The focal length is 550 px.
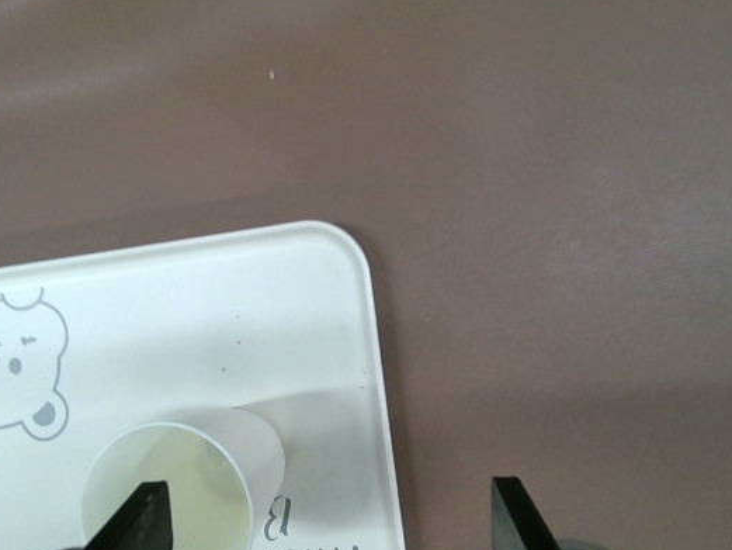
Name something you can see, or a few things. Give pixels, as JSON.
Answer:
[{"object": "cup", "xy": [176, 512]}]

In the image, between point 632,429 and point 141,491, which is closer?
point 141,491

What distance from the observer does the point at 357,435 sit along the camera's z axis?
0.29 meters

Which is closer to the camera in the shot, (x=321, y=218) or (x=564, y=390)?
(x=564, y=390)

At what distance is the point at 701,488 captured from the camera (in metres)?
0.27

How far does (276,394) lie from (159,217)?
0.12 meters

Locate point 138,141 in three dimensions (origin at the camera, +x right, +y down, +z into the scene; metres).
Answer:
(-0.133, -0.078, 0.320)

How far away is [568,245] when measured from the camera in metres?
0.28

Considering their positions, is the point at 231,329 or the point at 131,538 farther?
the point at 231,329

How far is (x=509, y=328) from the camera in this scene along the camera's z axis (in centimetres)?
28.6

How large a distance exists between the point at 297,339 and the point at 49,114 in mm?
204

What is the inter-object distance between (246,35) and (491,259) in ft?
0.62

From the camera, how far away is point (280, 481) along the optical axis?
289mm

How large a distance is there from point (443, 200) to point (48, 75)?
0.25m

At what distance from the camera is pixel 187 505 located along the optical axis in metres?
0.30

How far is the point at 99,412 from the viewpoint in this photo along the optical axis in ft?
1.03

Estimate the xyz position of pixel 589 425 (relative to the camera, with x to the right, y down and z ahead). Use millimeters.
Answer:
(116, 78, 278)

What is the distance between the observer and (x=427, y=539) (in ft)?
0.94
